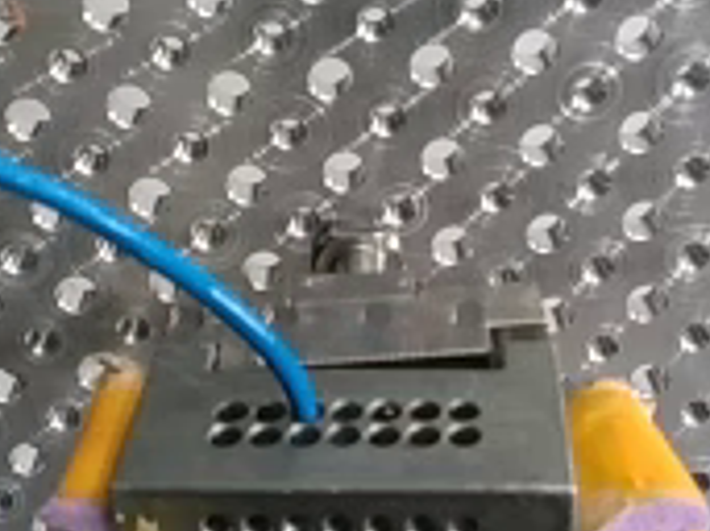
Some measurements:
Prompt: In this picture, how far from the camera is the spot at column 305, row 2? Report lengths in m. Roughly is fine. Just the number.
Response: 0.23

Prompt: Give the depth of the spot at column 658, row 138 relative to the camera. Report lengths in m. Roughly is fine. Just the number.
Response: 0.25

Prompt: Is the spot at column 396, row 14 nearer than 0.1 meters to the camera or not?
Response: No.

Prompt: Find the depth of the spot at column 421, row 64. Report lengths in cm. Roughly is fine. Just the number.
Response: 24

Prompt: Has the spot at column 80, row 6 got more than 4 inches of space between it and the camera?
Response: Yes.

